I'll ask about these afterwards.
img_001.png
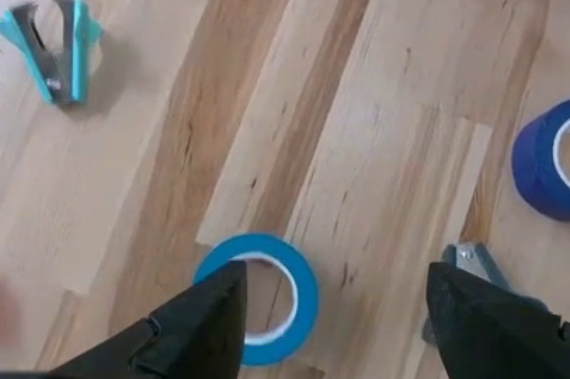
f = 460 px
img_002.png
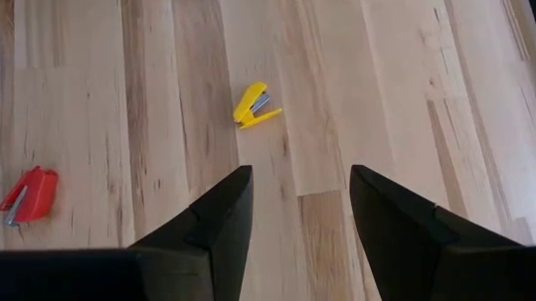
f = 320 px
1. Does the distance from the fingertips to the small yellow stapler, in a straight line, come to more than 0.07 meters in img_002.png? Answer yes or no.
yes
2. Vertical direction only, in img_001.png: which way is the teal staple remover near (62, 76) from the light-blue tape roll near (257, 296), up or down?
up
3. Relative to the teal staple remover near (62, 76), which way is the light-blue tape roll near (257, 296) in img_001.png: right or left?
right
